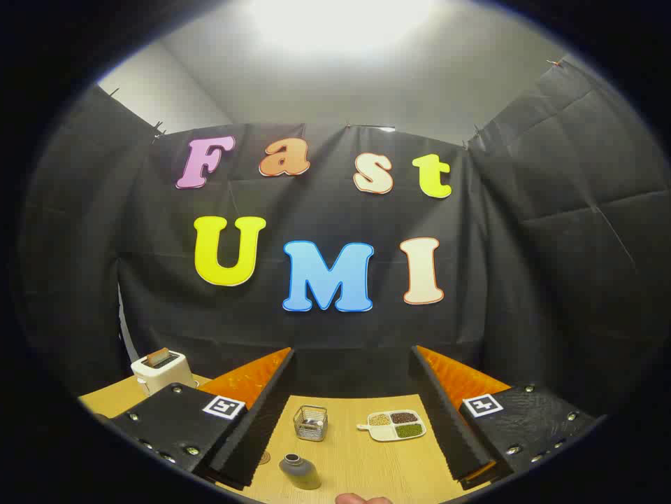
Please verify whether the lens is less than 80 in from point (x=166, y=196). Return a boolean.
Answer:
True
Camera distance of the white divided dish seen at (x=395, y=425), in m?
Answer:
Approximately 0.438 m.
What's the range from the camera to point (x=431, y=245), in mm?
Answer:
About 835 mm from the camera.
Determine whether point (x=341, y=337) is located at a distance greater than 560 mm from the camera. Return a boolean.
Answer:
True
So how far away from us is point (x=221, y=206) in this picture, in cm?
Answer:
About 82.9 cm.
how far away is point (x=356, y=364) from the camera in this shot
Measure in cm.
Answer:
Estimated at 72.7 cm.
